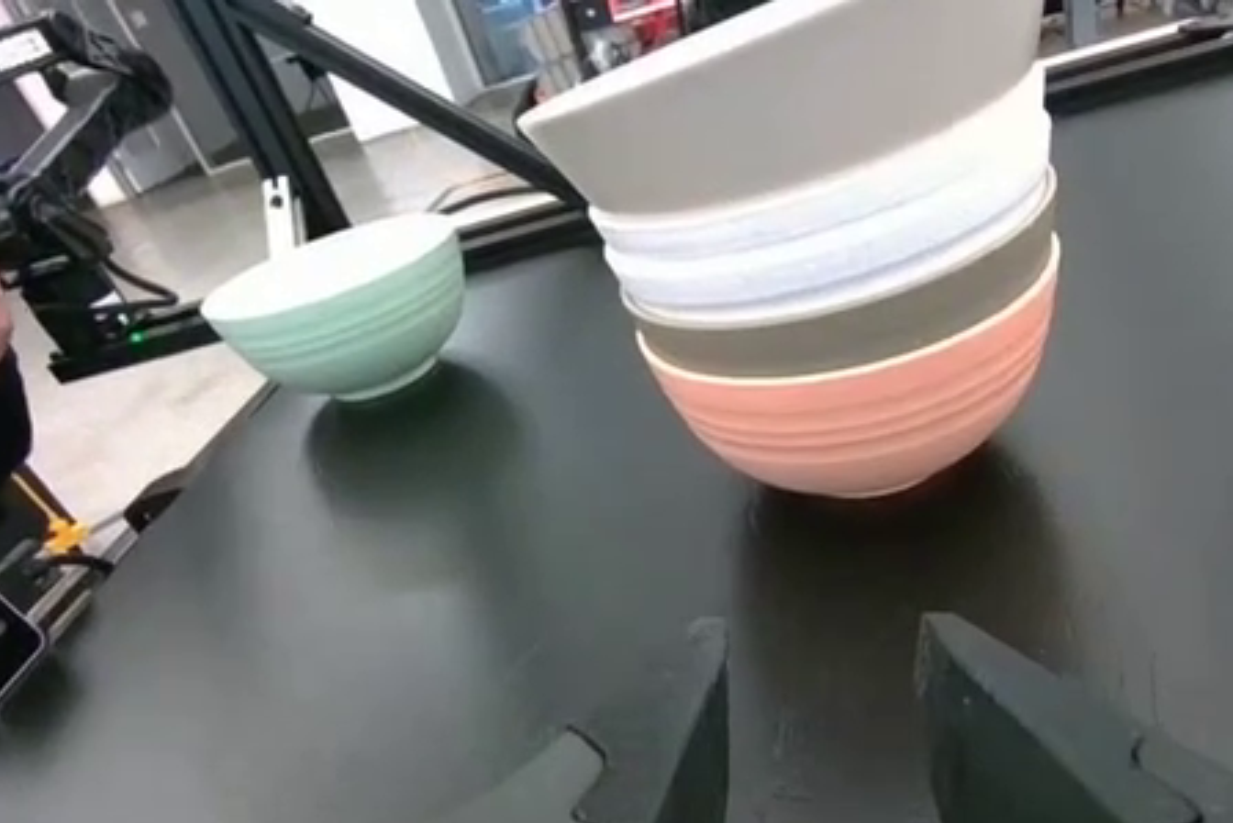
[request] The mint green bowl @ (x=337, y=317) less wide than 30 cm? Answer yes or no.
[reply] yes
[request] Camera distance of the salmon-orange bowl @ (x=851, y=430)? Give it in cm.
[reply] 27 cm or so.
